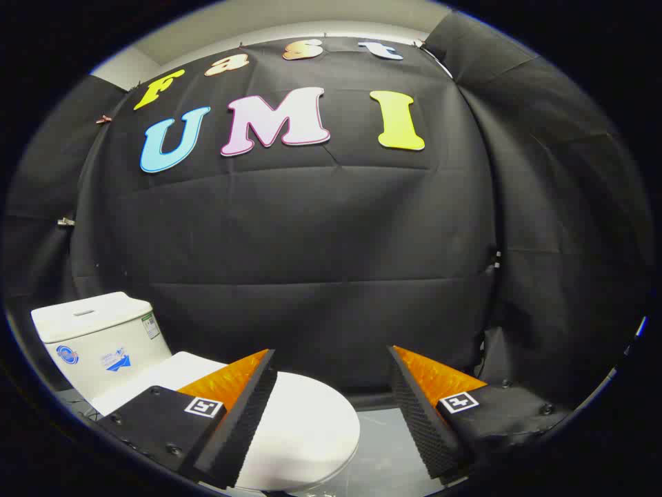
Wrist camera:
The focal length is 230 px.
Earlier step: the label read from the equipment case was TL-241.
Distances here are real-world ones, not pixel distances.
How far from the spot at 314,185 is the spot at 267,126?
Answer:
about 307 millimetres
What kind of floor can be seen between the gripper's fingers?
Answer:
It is a plain, smooth grey floor.
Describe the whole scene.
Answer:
A fisheye view shows a white toilet at the lower left with its lid down, in front of black fabric hangings. Colourful letters on the fabric spell "Fast UMI". Two black and orange gripper fingers with square printed markers reach in from the bottom of the view.
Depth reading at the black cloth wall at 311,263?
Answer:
about 665 millimetres
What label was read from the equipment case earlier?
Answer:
The label read from the equipment case was TL-241.
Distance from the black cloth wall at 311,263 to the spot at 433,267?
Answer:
about 390 millimetres
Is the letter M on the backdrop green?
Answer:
No, the M is white or pale pink with a darker pink-purple edge.
